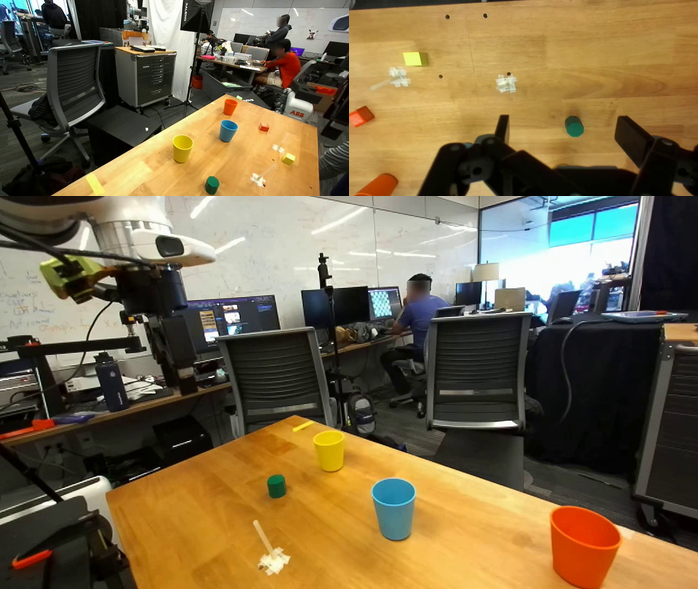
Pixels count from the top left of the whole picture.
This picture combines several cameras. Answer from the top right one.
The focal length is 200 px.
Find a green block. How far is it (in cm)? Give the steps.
Location: (575, 126)
Edge pixels: (568, 116), (578, 137)
Apparent size = sqrt((578 - 568)^2 + (137 - 116)^2) = 23 px
True size: about 5.3 cm
Distance from the camera = focal length * true size / apparent size = 200 * 5.3 / 23 = 46.1 cm
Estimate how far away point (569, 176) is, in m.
0.09
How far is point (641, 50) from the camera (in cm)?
43.1
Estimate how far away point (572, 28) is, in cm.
42.1
